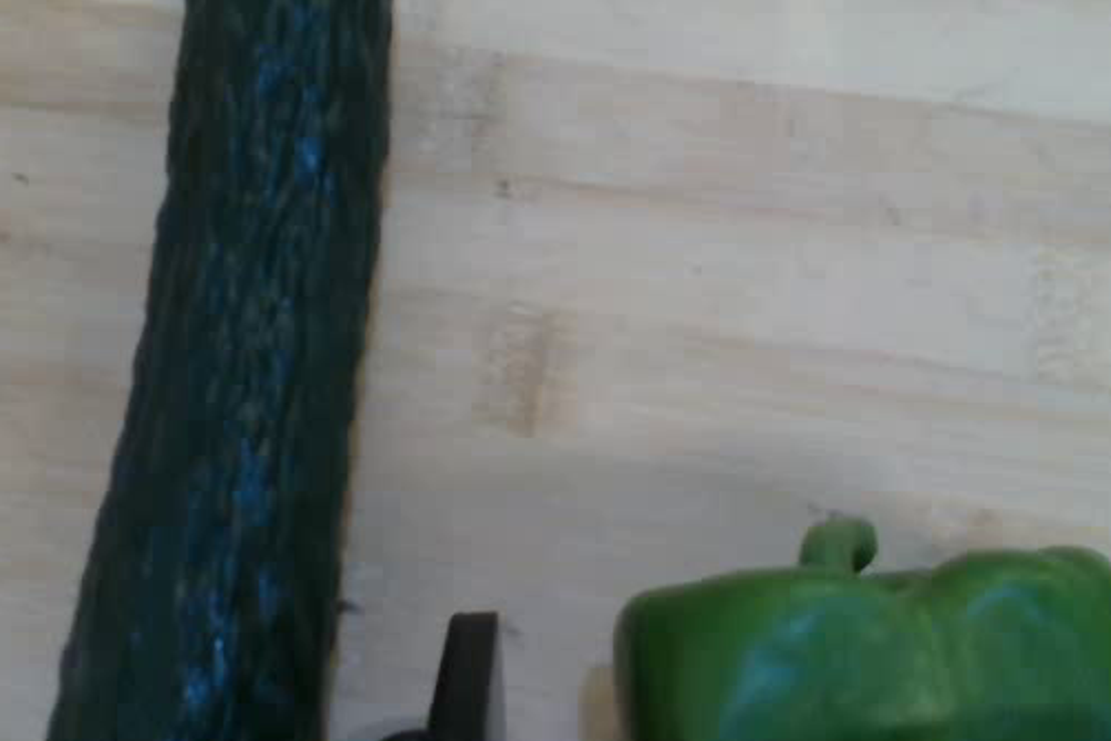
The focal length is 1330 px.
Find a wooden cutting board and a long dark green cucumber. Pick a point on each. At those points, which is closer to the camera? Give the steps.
Wooden cutting board: at (831, 224), depth ~ 22.7 cm
Long dark green cucumber: at (233, 443), depth ~ 18.9 cm
Depths: 18.9 < 22.7
Answer: long dark green cucumber
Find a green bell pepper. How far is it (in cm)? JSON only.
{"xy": [906, 695], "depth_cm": 14.3}
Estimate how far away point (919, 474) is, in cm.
21.2
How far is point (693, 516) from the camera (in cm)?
21.3
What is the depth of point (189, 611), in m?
0.178
